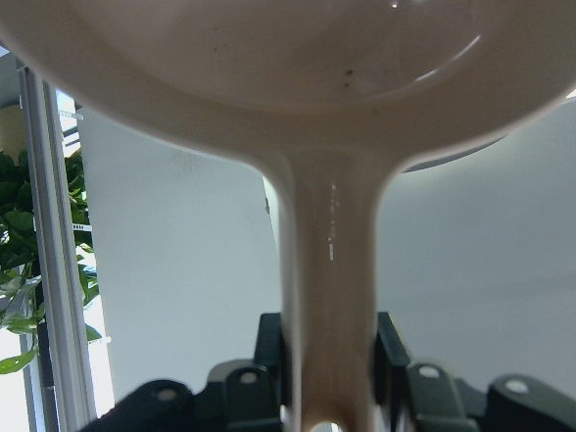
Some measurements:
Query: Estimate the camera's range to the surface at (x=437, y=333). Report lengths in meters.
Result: 1.61
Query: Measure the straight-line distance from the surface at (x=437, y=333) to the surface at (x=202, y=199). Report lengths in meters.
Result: 1.02
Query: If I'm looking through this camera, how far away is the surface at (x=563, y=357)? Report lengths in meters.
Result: 1.41
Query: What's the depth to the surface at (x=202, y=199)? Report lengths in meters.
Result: 1.83
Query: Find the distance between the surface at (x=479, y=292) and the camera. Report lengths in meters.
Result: 1.55
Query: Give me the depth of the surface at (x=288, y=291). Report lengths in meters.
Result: 0.14
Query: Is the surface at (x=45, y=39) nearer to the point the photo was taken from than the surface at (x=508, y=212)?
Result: yep
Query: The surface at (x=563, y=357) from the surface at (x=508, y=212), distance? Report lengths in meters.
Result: 0.48
